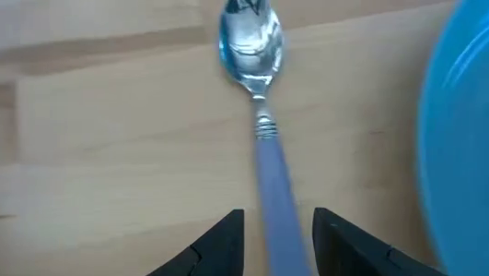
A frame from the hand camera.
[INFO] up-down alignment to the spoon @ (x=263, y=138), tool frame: 1.8 cm up
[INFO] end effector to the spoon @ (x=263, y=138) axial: 5.3 cm
